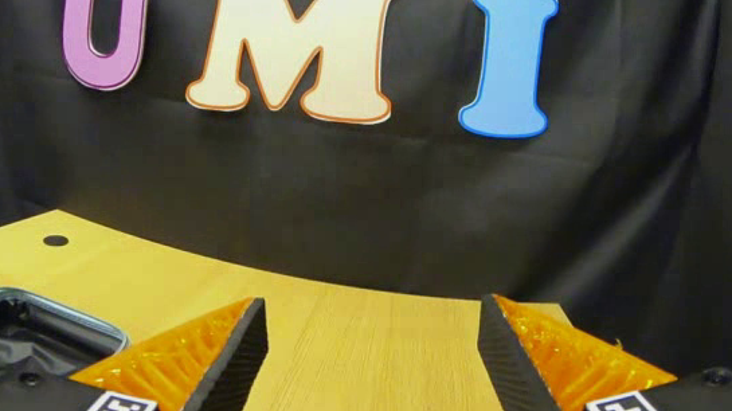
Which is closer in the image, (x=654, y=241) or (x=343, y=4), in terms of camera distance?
(x=343, y=4)

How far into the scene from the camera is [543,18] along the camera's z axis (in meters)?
0.676

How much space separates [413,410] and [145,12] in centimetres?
86.1

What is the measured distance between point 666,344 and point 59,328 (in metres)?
1.107

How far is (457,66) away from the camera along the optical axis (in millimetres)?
712

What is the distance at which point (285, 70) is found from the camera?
0.719m

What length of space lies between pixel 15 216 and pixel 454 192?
103.4cm

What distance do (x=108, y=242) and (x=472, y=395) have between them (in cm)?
72.6

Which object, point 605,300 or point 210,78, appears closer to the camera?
point 210,78

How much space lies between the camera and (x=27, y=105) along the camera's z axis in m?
0.728

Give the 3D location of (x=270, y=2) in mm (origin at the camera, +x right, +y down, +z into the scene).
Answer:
(-177, -408, 680)

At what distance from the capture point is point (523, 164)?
754mm

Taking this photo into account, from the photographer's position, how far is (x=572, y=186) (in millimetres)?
756

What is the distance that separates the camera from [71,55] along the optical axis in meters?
0.683

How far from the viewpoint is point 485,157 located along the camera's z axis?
29.68 inches

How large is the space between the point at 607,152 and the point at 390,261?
48.3cm

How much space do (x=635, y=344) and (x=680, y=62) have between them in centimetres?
74.7

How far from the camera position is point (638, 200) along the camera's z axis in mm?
773

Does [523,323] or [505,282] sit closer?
[523,323]

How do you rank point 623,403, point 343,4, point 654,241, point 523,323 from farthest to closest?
point 654,241
point 343,4
point 523,323
point 623,403

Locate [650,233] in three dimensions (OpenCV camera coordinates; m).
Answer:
(0.606, 0.099, 0.783)

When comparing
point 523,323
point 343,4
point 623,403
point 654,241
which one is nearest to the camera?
point 623,403

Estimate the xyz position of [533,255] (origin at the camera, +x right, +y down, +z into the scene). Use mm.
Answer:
(328, 124, 805)
